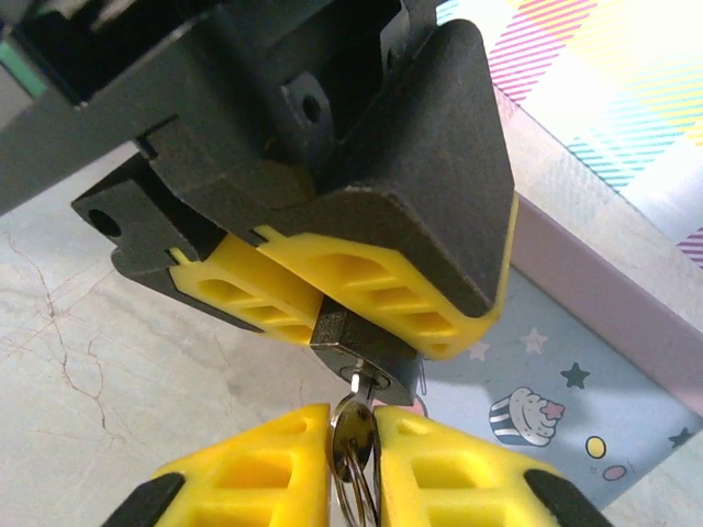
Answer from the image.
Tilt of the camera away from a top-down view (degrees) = 47
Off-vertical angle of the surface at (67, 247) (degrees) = 90
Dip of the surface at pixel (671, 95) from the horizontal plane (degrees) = 88
